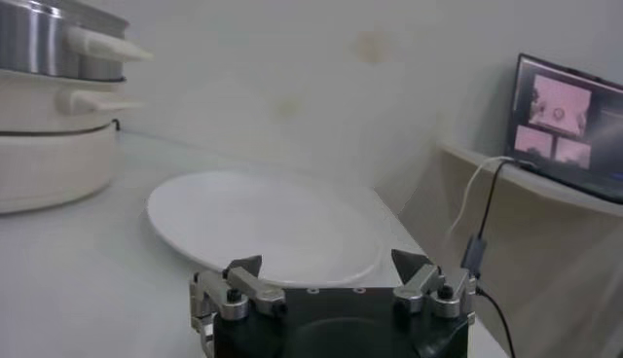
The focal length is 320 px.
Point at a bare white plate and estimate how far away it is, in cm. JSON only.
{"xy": [228, 215], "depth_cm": 46.4}
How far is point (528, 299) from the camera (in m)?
0.93
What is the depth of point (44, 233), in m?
0.33
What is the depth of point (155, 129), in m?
0.73
